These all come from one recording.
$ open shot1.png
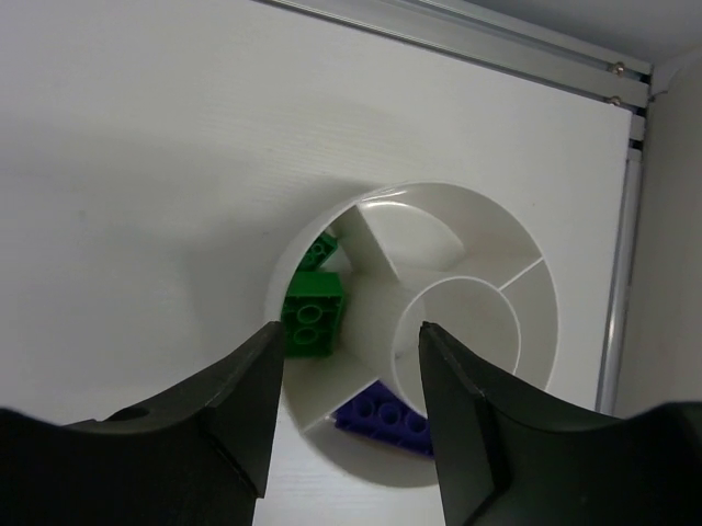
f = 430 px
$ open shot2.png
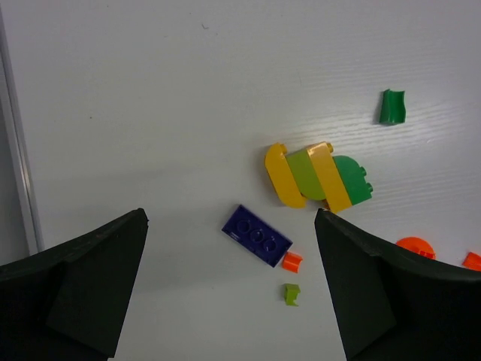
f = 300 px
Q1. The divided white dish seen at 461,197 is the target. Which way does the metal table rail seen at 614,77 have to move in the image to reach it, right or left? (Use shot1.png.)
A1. left

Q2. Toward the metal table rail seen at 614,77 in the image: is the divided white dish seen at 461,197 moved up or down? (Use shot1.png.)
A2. up

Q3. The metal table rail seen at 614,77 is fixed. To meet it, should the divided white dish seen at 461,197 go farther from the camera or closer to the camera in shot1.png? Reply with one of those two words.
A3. farther

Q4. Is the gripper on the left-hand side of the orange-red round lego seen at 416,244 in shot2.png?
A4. yes

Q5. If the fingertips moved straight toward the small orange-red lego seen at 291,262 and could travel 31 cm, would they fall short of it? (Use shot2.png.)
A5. no

